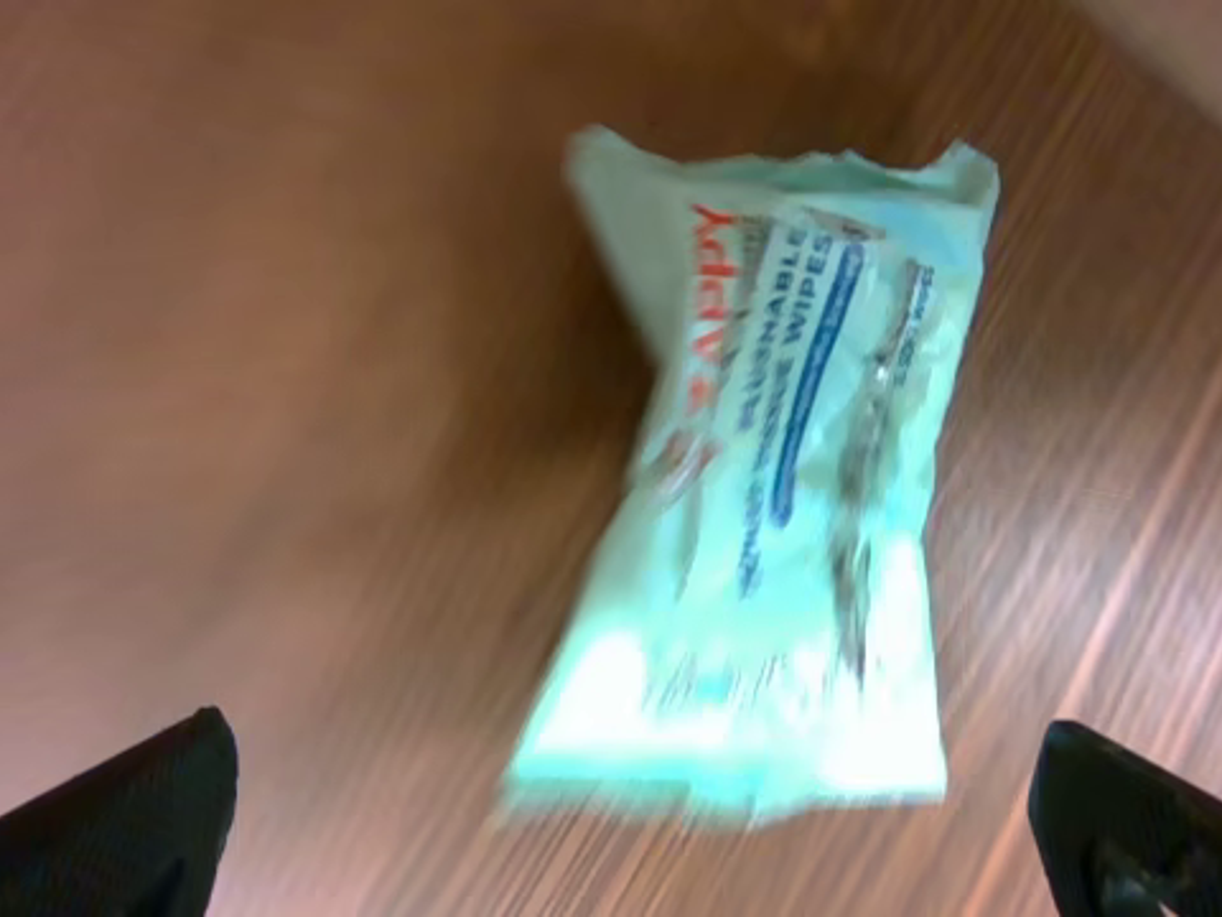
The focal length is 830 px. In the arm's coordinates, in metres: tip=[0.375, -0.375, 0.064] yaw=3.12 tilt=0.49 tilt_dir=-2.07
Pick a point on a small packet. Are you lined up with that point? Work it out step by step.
Small packet: at (734, 709)
Going straight down, the gripper lands at: (573, 671)
Error right in the image ≈ 0.027 m
Error up in the image ≈ -0.008 m
Image right, in the arm's axes = (cos(yaw), sin(yaw)) = (cos(3.12), sin(3.12)) = (-1.000, 0.022)
Image up, in the arm's axes = (-sin(yaw), cos(yaw)) = (-0.022, -1.000)
Move = error right · image right + error up · image up = 0.027 · (-1.000, 0.022) + (-0.008) · (-0.022, -1.000) = (-0.027, 0.009) m
New position = tip + move = (0.375, -0.375) + (-0.027, 0.009) = (0.348, -0.366) m
Length of the move = √((-0.027)² + 0.009²) = 0.028 m
Lined up (within 0.02 m)? 0.028 ≥ 0.02, so no
